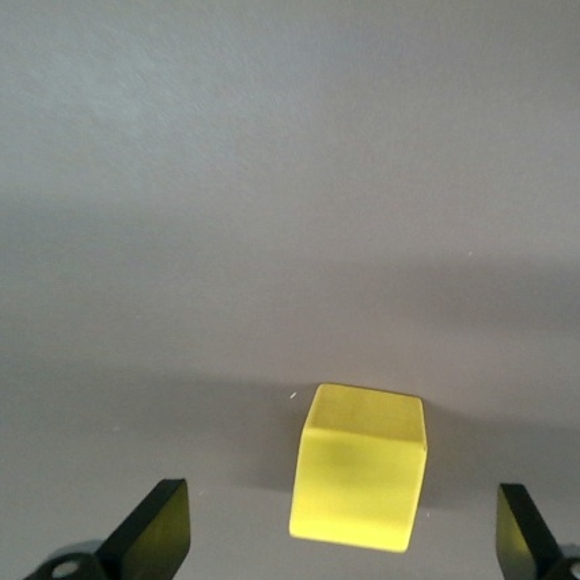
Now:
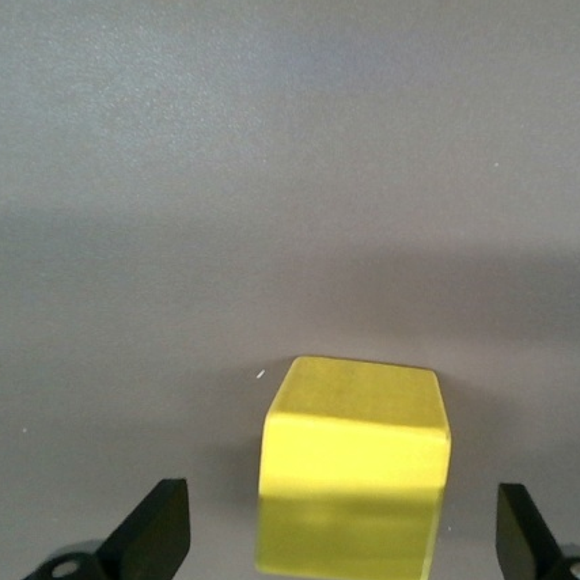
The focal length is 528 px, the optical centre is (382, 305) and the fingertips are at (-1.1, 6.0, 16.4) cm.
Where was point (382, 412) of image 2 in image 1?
[381, 429]
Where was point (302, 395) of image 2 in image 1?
[326, 416]
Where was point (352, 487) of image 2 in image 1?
[358, 480]
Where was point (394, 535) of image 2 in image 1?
[385, 515]
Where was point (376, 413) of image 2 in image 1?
[377, 430]
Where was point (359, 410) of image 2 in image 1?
[365, 428]
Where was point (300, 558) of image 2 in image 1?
[320, 528]
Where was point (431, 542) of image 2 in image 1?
[411, 521]
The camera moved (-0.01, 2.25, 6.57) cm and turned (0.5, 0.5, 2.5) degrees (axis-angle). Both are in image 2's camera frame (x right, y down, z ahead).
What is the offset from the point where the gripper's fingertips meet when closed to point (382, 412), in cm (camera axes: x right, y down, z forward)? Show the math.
In image 1: (381, 429)
Lens distortion: small
With the camera's turn undone = (381, 429) rotated by (-0.5, -0.5, -2.5) degrees = (382, 434)
Disparity in y = 434 - 412 = 22 px
Pixels from centre = 434 - 305 = 129 px
Depth = (focal length · move down - pixels from centre · move ahead) / disparity = (528 · 2.25 - 129 · 6.57) / 22 = (1188 - 847.53) / 22 = 340.47 / 22 = 15.5 cm
Right of the camera = (x - centre x) · depth / focal length = (382 - 382) · 15.5 / 528 = 0.0 cm
Down from the camera = (y - centre y) · depth / focal length = (412 - 305) · 15.5 / 528 = 3.1 cm
Offset = (right, down, depth) - fingertips = (0.0, 3.1, 15.5) - (-1.1, 6.0, 16.4) = (1.1, -2.9, -0.9) cm
Between the fingers? no
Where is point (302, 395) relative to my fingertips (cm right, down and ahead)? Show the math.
In image 1: (326, 416)
Lens distortion: small
With the camera's turn undone = (326, 416) rotated by (-0.5, -0.5, -2.5) degrees = (326, 423)
Disparity in y = 423 - 395 = 28 px
Pixels from centre = 423 - 305 = 118 px
Depth = (focal length · move down - pixels from centre · move ahead) / disparity = (528 · 2.25 - 118 · 6.57) / 28 = (1188 - 775.26) / 28 = 412.74 / 28 = 14.7 cm
Right of the camera = (x - centre x) · depth / focal length = (302 - 382) · 14.7 / 528 = -2.2 cm
Down from the camera = (y - centre y) · depth / focal length = (395 - 305) · 14.7 / 528 = 2.5 cm
Offset = (right, down, depth) - fingertips = (-2.2, 2.5, 14.7) - (-1.1, 6.0, 16.4) = (-1.1, -3.5, -1.7) cm
Between the fingers? no
